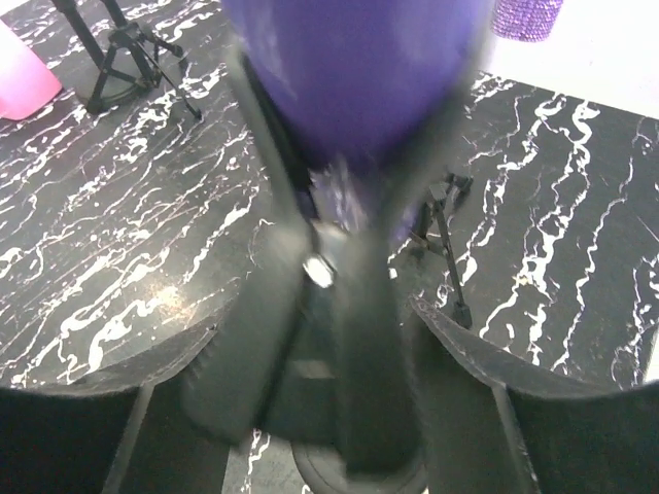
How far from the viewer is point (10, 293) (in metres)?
0.40

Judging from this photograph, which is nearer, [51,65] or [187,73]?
[187,73]

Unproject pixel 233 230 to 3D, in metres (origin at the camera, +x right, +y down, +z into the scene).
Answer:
(-0.100, -0.022, 0.419)

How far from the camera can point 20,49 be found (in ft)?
1.76

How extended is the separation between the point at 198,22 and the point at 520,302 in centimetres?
65.5

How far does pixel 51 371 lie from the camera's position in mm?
354

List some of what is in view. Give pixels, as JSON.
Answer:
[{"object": "microphone", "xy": [356, 72]}]

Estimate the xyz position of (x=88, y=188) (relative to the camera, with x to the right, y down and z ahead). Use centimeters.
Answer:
(-28.7, -7.4, 47.4)

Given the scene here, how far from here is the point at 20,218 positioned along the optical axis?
45.9cm

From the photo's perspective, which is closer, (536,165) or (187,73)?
(536,165)

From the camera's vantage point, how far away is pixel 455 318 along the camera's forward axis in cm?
34.2

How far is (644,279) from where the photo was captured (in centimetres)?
34.5

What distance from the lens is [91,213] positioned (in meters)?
0.45

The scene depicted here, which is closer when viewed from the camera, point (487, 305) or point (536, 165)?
point (487, 305)

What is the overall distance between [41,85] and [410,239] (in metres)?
0.56

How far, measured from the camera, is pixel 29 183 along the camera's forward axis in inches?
19.29

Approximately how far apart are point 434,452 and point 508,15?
9.69 inches

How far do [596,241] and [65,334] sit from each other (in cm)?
50.0
